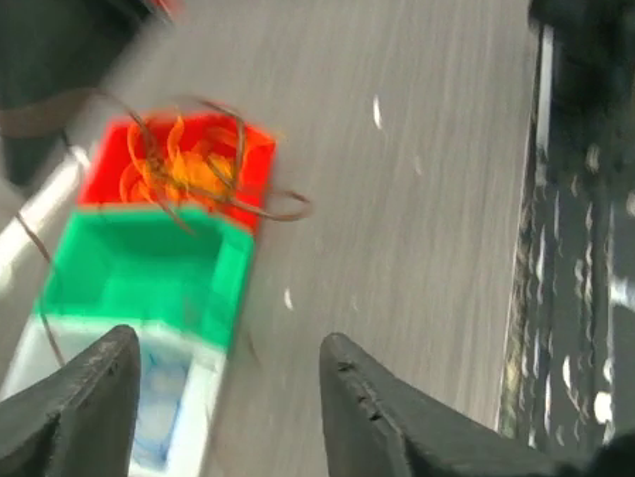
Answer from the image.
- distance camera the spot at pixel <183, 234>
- approximately 582 millimeters
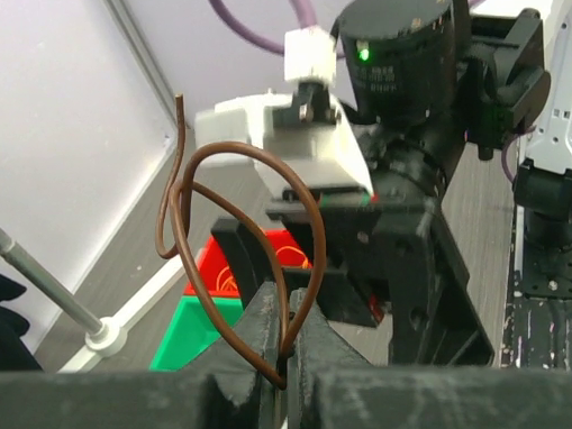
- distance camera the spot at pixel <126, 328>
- approximately 751 millimeters
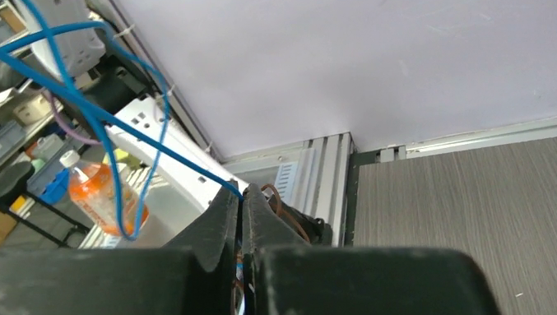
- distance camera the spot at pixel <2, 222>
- approximately 2878 millimeters
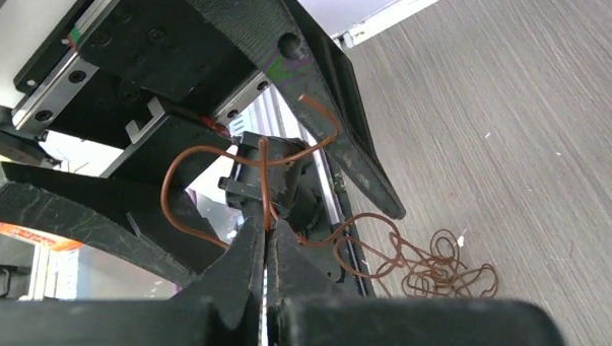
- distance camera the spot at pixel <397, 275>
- approximately 468 millimeters
